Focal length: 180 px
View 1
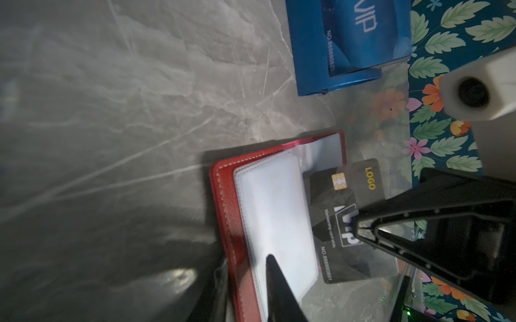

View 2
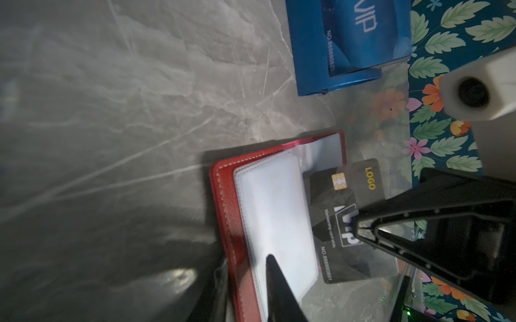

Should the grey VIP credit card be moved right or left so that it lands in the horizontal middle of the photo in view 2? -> left
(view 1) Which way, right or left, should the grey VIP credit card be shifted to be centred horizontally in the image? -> left
